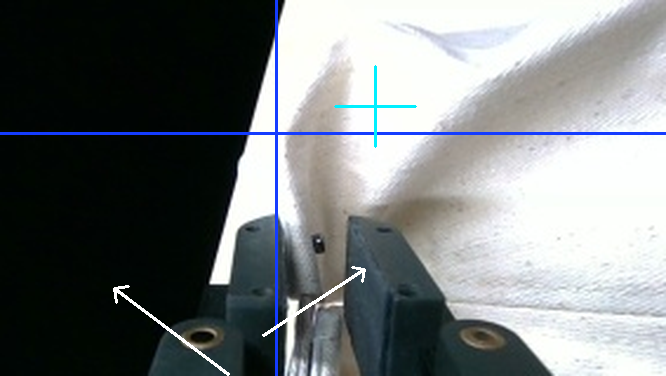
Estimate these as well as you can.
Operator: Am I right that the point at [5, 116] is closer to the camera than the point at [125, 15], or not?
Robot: yes
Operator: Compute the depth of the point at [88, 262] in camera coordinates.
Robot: around 109.6 centimetres
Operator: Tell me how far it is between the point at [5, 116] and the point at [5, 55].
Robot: around 12.3 centimetres
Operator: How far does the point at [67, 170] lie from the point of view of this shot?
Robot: around 106.2 centimetres
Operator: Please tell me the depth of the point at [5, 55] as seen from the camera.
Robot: around 97.4 centimetres
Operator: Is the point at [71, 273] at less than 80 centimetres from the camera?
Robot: no
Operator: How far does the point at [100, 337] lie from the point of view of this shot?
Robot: around 111.8 centimetres
